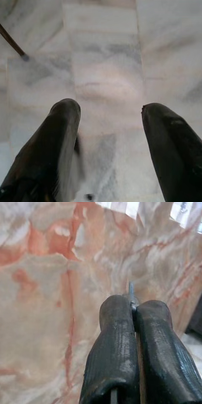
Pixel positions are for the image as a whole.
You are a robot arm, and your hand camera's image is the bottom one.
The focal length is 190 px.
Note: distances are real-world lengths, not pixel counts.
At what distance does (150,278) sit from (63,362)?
281 mm

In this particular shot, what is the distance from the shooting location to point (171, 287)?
591 millimetres

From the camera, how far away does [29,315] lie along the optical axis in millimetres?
295

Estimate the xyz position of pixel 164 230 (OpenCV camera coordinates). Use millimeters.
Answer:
(144, -165, 420)

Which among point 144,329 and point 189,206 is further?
point 189,206

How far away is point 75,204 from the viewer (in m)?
0.255

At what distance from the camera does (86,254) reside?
1.008 ft

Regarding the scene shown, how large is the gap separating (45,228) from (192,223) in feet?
1.371

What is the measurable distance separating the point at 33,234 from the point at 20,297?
86mm

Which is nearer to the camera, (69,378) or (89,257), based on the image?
(89,257)

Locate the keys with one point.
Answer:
(130, 290)

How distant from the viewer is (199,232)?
0.547m

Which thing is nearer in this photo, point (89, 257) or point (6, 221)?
point (6, 221)

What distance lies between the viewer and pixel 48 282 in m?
0.286

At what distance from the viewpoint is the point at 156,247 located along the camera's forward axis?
1.415 feet

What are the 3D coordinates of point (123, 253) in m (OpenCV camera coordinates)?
(0.043, -0.095, 0.363)

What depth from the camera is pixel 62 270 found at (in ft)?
0.957

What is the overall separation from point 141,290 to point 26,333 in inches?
11.10
